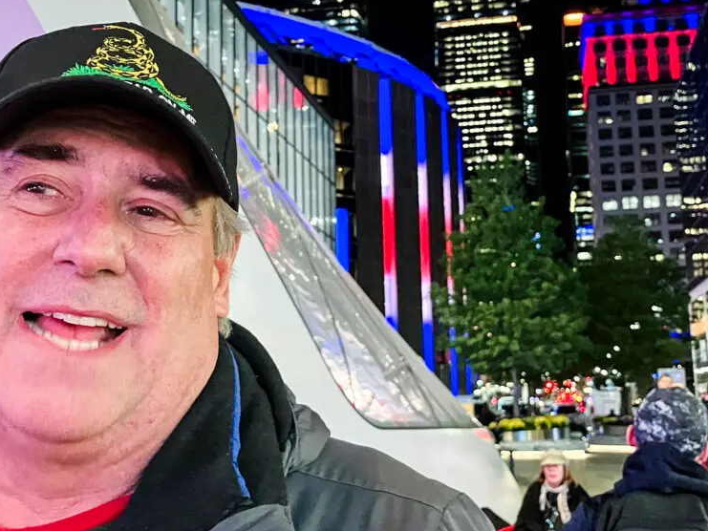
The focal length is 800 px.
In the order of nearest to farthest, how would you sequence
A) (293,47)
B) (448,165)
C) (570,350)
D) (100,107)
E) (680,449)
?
(100,107)
(680,449)
(570,350)
(293,47)
(448,165)

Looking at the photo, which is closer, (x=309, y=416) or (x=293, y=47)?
(x=309, y=416)

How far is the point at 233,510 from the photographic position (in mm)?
1129

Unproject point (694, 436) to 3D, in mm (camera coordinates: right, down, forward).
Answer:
(1223, 624, 2978)

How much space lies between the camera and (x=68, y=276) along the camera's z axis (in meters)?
1.27

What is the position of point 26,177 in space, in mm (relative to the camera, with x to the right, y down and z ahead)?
(-554, -150, 1313)

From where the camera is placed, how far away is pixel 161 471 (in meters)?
1.19

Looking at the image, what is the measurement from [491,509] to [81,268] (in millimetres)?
7926

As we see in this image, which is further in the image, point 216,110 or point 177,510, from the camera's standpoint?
point 216,110

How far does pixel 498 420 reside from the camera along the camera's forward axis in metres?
28.1

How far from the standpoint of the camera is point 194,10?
36.9 ft

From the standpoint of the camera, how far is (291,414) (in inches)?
53.5

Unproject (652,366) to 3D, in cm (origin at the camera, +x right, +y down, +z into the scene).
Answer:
(1354, 465, 3762)

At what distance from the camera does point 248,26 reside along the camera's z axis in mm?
15623

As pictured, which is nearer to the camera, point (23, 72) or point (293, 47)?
point (23, 72)

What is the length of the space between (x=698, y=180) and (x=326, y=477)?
2968 inches

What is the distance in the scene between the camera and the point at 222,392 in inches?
51.6

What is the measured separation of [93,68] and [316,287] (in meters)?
7.07

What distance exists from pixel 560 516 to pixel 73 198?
5.78 m

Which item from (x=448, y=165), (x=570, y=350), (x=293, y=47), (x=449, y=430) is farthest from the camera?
(x=448, y=165)

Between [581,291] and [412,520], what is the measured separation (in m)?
34.2

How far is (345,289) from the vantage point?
921 cm

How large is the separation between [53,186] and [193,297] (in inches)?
11.9
